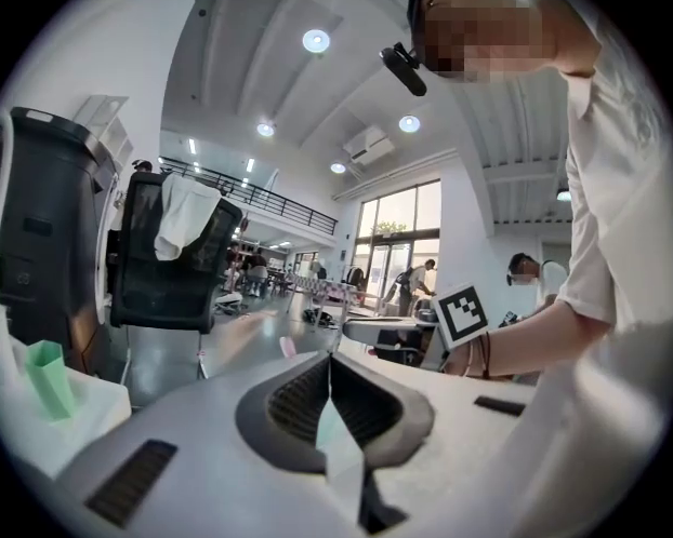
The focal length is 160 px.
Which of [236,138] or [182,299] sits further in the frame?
[236,138]

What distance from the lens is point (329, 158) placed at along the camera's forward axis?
544.4cm

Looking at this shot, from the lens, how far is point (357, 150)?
417.3 centimetres

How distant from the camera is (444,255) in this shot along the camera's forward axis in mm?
3582

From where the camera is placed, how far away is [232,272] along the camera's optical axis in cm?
263.2

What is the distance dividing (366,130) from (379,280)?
179.20 inches

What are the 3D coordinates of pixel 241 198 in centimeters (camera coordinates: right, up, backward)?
(-318.1, 241.5, -479.0)

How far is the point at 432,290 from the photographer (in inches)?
148.84

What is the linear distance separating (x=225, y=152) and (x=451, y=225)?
7085 mm

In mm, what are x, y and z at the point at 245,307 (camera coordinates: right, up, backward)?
(-1579, -666, -2553)

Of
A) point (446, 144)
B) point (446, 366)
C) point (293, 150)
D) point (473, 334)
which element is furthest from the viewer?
point (293, 150)

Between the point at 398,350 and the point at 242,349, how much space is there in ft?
4.892

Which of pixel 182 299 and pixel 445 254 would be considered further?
pixel 445 254

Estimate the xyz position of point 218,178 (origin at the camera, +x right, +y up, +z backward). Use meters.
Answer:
(-3.784, 2.936, -4.146)

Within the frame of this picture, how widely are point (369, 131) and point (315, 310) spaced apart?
15.866 ft

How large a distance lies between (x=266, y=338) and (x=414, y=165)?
549.5cm

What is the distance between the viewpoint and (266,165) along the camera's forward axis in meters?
4.967

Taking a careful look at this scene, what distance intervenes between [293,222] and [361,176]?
120.55 inches

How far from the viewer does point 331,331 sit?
2338mm

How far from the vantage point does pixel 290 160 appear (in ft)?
17.108

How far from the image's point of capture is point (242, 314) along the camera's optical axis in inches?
84.72

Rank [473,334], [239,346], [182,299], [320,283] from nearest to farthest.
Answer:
[473,334]
[182,299]
[239,346]
[320,283]
